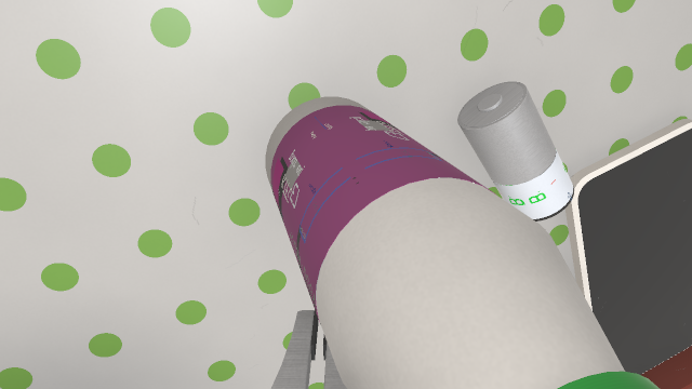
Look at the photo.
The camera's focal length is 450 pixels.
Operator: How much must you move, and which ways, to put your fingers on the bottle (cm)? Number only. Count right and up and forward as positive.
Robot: 2.0, 5.6, -5.4
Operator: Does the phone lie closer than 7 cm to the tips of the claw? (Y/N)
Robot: N
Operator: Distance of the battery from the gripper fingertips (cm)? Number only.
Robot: 8.8
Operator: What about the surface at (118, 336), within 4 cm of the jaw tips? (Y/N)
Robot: N
